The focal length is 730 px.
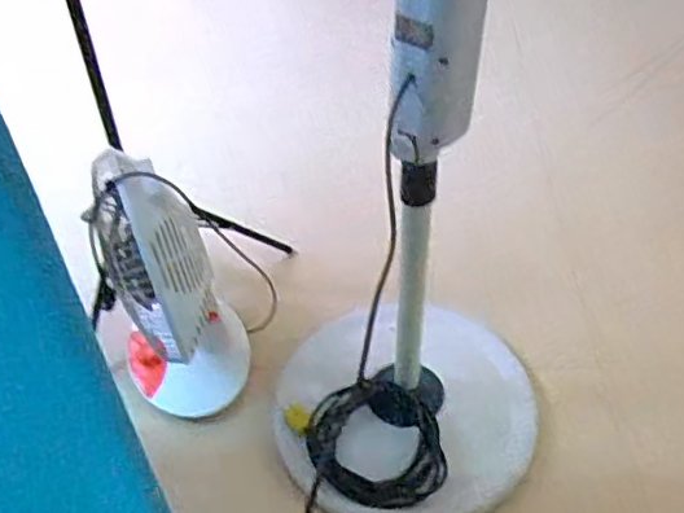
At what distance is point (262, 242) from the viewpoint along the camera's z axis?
1.26m

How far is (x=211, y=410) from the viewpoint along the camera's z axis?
1099 millimetres

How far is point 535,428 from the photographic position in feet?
3.35

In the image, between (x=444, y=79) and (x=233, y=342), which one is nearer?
(x=444, y=79)

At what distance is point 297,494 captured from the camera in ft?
3.59

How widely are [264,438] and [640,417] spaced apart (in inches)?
21.40

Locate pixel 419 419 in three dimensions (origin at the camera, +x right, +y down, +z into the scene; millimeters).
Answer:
(106, 224, 1008)

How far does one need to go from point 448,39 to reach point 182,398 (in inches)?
26.60

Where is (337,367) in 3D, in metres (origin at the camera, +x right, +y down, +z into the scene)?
(-0.007, 0.171, 1.130)

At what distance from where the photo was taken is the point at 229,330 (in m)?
1.12

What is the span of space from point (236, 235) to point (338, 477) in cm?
44.9

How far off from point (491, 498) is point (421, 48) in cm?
61.6

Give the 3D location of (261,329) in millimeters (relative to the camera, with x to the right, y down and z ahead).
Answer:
(-127, 115, 1157)

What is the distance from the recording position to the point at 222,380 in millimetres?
1106

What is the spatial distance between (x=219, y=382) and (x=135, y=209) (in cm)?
33.2

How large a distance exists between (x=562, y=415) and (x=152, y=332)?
601 millimetres

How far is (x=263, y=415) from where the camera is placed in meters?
1.11

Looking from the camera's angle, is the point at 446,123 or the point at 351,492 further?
the point at 351,492

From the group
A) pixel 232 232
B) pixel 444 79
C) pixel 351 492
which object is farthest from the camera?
pixel 232 232

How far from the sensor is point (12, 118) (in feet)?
8.78

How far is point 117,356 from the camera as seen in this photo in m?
1.10

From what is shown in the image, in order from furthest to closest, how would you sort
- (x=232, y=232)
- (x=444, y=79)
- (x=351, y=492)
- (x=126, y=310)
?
(x=232, y=232) > (x=126, y=310) > (x=351, y=492) > (x=444, y=79)

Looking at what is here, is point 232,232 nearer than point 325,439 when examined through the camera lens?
No
